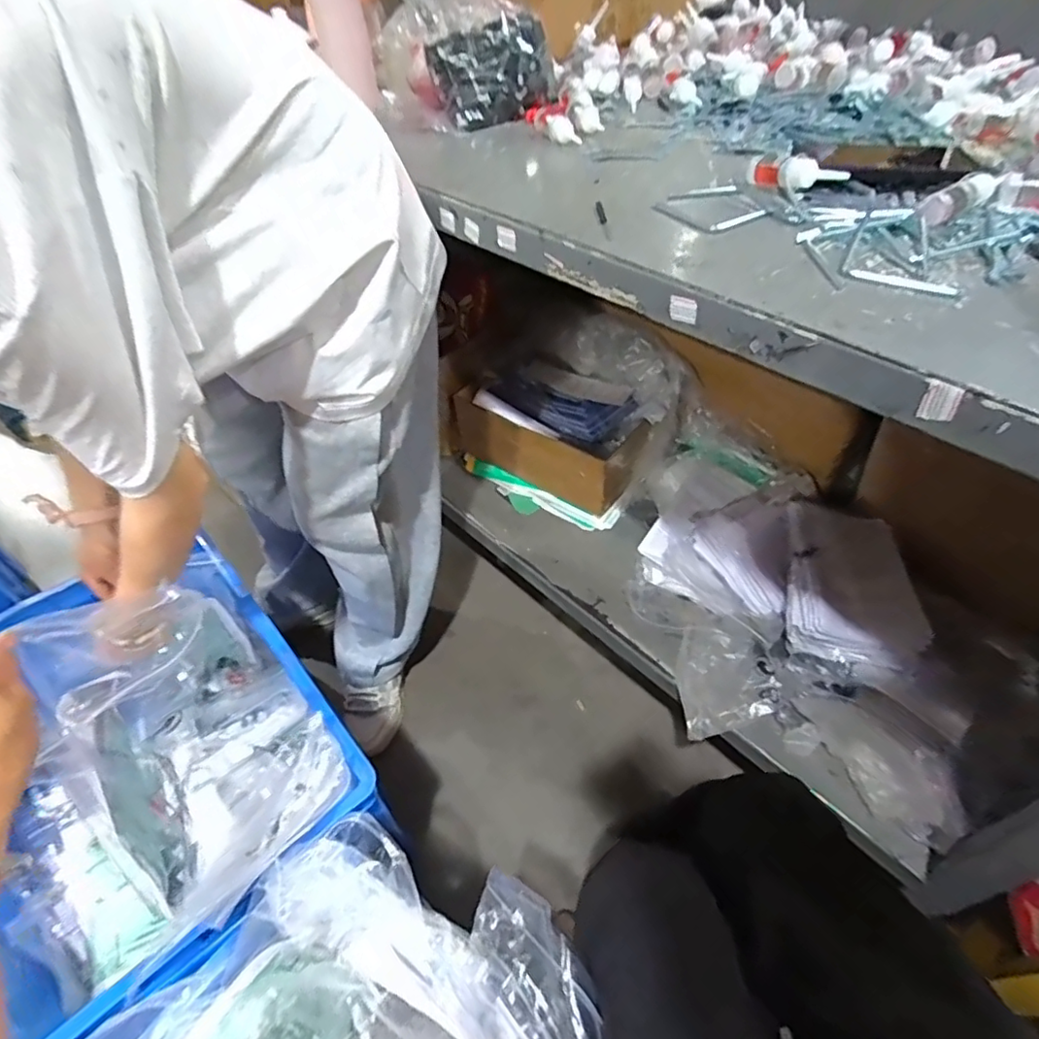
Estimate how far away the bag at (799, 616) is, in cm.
87.7
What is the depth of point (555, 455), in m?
1.022
